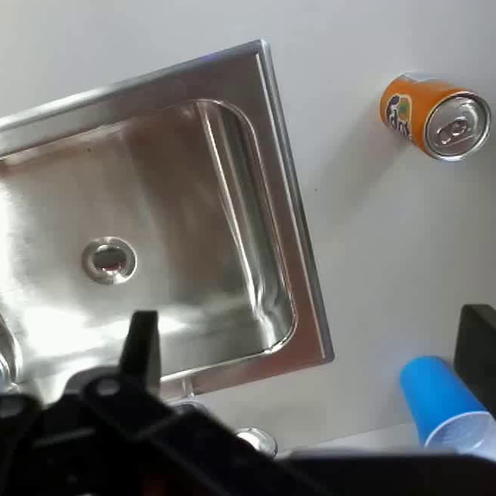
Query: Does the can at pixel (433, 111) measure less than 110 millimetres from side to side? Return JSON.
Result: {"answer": true}
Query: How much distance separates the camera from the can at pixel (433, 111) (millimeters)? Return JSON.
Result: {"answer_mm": 429}
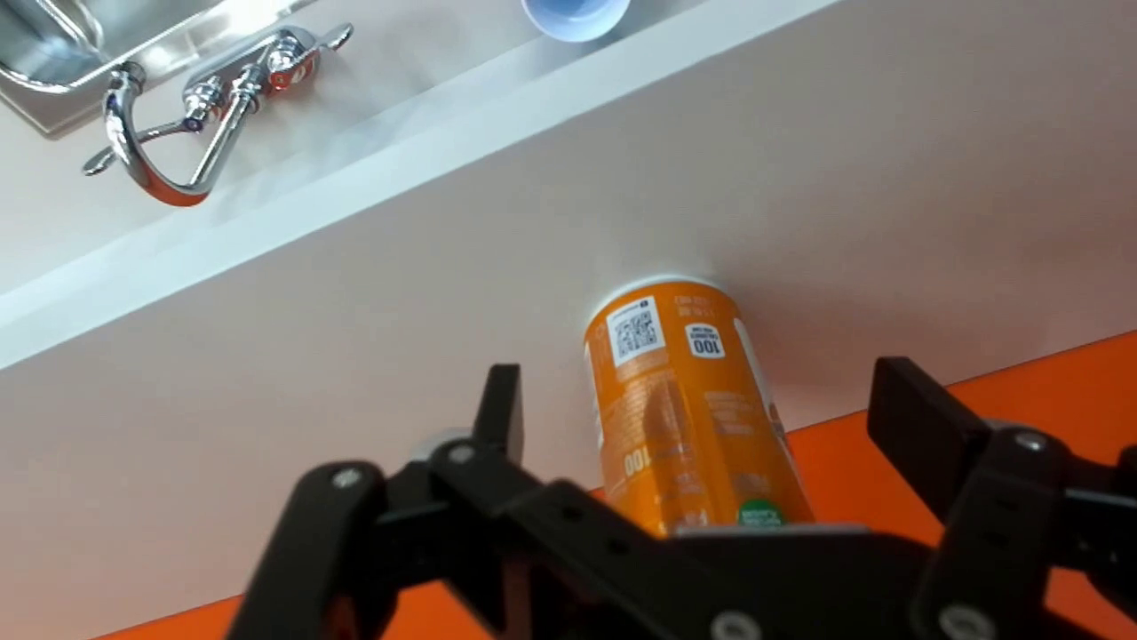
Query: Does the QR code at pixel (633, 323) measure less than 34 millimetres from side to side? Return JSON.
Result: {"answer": true}
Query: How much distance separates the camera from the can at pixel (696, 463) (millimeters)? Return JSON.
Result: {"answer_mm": 175}
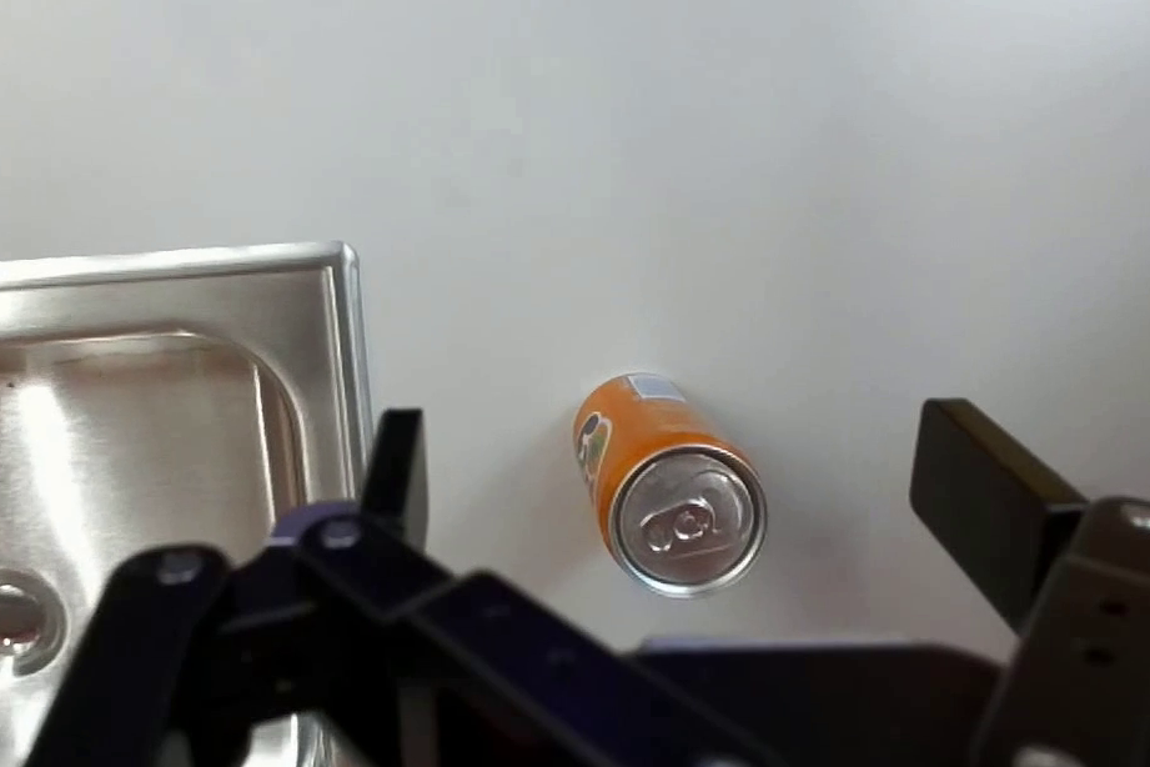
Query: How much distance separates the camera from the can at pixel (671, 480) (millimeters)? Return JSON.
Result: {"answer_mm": 303}
